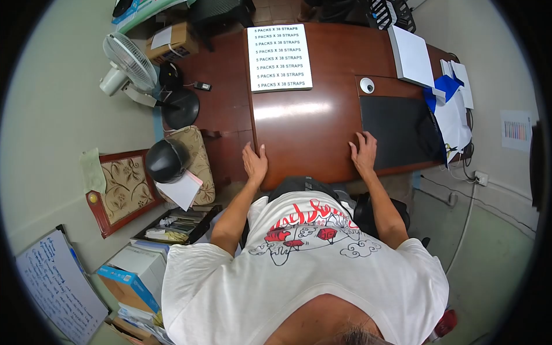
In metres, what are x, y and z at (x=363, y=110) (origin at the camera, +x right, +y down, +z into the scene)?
(0.356, -0.245, 0.624)

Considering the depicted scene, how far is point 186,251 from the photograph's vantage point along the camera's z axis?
280 mm

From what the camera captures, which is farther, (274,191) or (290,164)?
(290,164)

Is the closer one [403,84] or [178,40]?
[403,84]

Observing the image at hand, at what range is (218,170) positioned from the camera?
1.463m

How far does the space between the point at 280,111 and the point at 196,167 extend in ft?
2.087

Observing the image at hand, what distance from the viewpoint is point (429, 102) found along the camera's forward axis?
54.1cm

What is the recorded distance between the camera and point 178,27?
1.171 m

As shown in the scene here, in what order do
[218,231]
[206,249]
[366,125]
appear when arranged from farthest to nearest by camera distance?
1. [366,125]
2. [218,231]
3. [206,249]

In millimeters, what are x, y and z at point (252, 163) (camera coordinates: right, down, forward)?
(-79, -31, 609)

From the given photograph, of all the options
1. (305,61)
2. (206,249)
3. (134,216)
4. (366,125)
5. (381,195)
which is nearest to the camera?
(206,249)

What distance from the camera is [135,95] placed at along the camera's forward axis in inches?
29.14

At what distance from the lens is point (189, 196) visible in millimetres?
996

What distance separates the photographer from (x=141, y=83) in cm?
58.0

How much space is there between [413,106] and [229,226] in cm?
87.8

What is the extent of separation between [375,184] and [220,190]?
47.62 inches

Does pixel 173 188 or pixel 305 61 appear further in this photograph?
pixel 173 188

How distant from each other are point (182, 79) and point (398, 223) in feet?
5.692

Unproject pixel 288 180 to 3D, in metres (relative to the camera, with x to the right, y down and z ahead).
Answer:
(0.040, 0.024, 0.563)

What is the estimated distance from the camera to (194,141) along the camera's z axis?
946mm

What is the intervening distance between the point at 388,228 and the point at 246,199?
0.422 metres

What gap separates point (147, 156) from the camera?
2.450 feet

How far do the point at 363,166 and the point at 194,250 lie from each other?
22.25 inches
